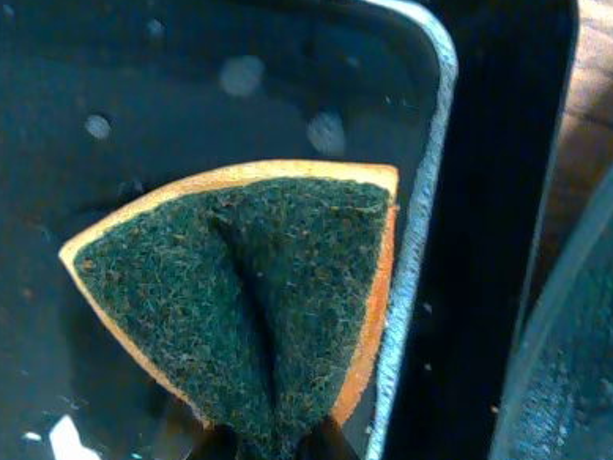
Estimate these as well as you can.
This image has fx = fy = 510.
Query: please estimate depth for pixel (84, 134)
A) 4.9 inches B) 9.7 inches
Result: A) 4.9 inches
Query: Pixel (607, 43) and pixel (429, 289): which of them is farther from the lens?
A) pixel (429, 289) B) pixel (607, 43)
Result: B) pixel (607, 43)
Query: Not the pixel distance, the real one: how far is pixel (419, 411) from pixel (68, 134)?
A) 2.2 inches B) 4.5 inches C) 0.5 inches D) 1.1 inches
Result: B) 4.5 inches
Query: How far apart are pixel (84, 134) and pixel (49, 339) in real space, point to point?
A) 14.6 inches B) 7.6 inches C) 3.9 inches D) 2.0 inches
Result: D) 2.0 inches
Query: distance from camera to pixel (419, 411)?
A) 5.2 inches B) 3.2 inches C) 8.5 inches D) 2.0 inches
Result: A) 5.2 inches
